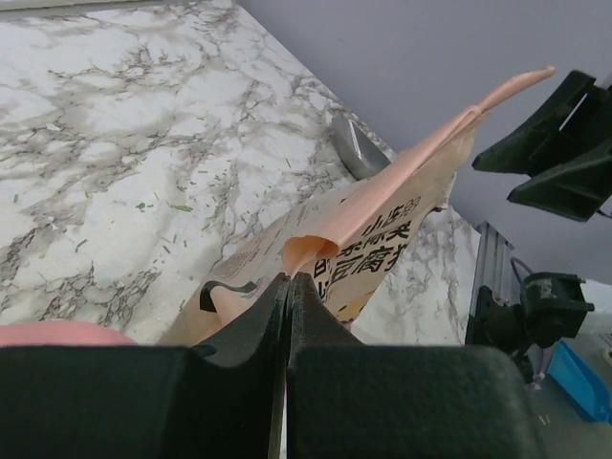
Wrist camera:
Query: Tell me if the spot at pixel x=533, y=183 is farther away than the spot at pixel x=564, y=445. Answer yes or no.
Result: No.
Query: Tell me if the spot at pixel x=378, y=206 is farther away than the spot at pixel x=457, y=277. Answer yes or no.
Result: No.
Query: Tell me if the spot at pixel x=478, y=148 is farther away than the spot at pixel x=136, y=240. Answer yes or no.
Result: Yes.
Query: Please verify whether the lens is less than 130 centimetres from the spot at pixel x=324, y=20. Answer yes or no.
Result: Yes.
